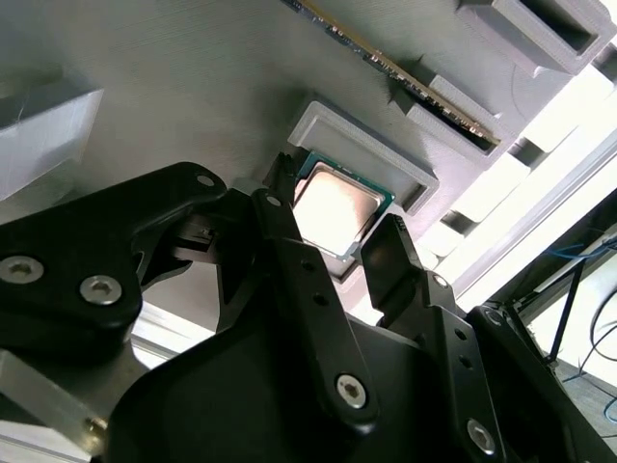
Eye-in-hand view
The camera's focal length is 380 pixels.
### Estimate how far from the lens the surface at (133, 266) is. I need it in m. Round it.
0.07 meters.

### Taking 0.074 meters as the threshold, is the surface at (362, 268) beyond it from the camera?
Yes.

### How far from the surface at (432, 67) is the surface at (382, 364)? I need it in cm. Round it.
10 centimeters.

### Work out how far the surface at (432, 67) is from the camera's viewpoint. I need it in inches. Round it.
5 inches.

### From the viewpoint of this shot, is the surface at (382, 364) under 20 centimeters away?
Yes.

